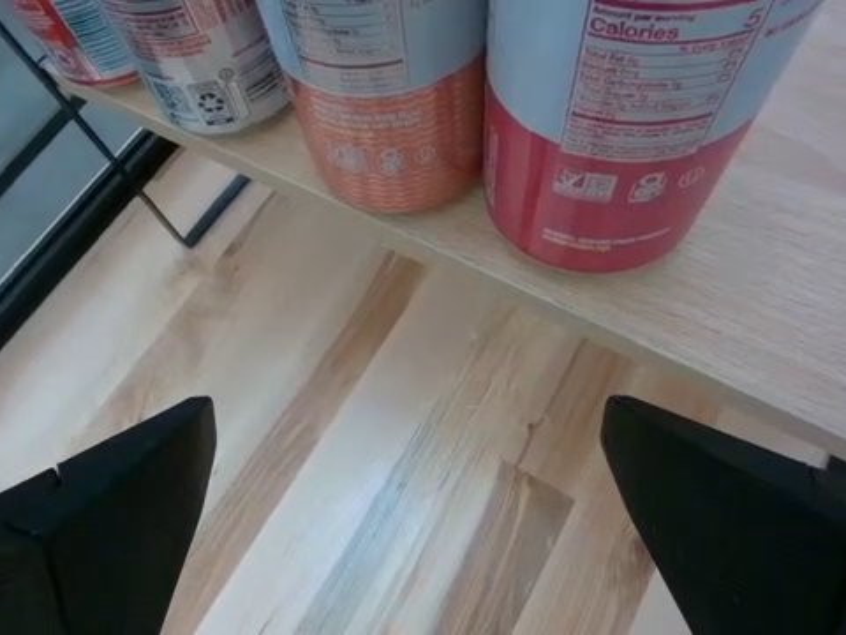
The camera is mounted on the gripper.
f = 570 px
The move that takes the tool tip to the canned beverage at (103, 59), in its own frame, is 11.3 centimetres left, 7.8 centimetres up and 15.4 centimetres forward.
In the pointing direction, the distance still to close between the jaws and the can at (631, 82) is 2.7 centimetres.
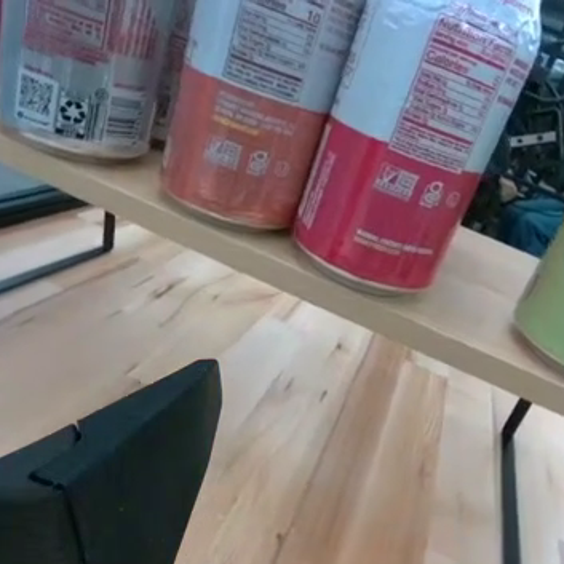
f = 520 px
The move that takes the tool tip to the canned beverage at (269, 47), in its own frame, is 4.0 centimetres left, 7.6 centimetres up and 11.4 centimetres forward.
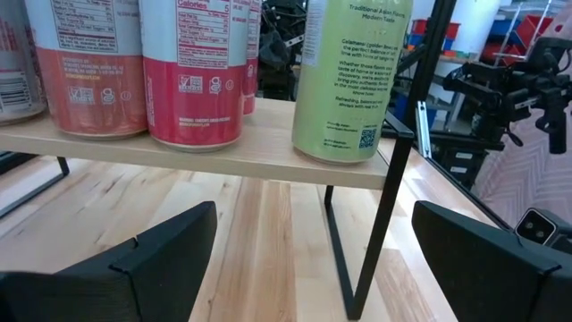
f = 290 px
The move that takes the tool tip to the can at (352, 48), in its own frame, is 2.9 centimetres right, 6.2 centimetres up and 9.2 centimetres forward.
